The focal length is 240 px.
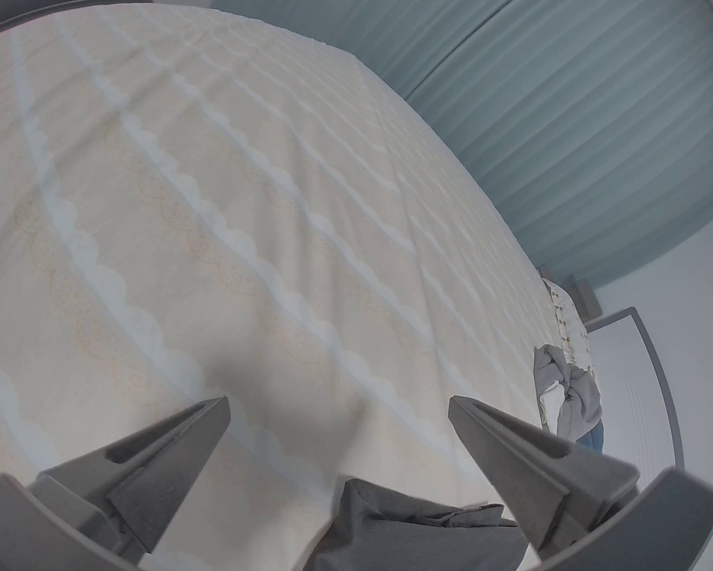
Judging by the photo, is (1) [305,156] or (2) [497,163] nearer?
(1) [305,156]

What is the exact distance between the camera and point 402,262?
0.830 feet

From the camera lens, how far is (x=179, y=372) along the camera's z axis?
0.310ft

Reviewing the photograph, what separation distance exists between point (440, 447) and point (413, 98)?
1.47 m

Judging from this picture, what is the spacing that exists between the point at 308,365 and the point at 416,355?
0.11 meters

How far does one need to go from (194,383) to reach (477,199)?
0.90 metres

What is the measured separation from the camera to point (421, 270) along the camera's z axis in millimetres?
274

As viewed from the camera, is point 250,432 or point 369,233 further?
point 369,233

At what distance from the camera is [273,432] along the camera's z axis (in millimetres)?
111

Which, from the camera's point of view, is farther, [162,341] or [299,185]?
[299,185]

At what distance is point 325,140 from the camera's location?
271 millimetres

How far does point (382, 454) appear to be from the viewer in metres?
0.14

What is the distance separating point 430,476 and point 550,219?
1.59 metres

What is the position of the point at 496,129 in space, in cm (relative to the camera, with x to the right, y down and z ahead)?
(74.7, -81.0, 103.0)

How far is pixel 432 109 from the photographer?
1090mm

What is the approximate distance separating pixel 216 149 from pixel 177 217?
3.09 inches

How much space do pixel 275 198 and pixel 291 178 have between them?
0.04 metres

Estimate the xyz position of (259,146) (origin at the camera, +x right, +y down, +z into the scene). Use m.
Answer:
(-0.088, -0.129, 0.193)

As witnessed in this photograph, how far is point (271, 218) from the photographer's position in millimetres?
169

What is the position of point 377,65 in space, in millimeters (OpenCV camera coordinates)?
(135, -1176, 1015)

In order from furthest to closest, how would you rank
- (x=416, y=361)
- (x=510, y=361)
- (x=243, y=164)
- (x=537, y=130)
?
1. (x=537, y=130)
2. (x=510, y=361)
3. (x=416, y=361)
4. (x=243, y=164)

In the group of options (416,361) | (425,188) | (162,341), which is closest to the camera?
(162,341)

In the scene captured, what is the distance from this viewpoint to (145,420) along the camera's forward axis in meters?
0.07
